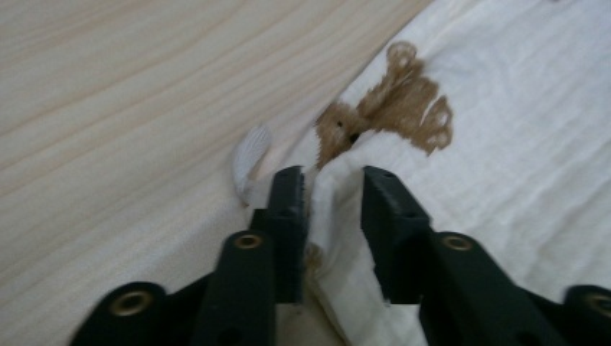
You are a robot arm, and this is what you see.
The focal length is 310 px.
(1) How far back from the lens is the surface at <107, 250> (centimetres)?
Solution: approx. 10.7 centimeters
(2) For the surface at <281, 22> and the surface at <139, 160>, whose distance to the camera is larger?
Solution: the surface at <281, 22>
(3) Give an estimate of the distance between the surface at <337, 193> and the cloth near <520, 144>. Report lengths in centimetres.
Solution: approx. 9.6 centimeters
(4) Tell me the distance from the camera to the cloth near <520, 144>. Report lengths in centimetres.
Solution: approx. 13.9 centimeters
(5) How long would a straight line from the surface at <107, 250> to the surface at <23, 157> be (centimetres)?
Solution: approx. 5.1 centimeters
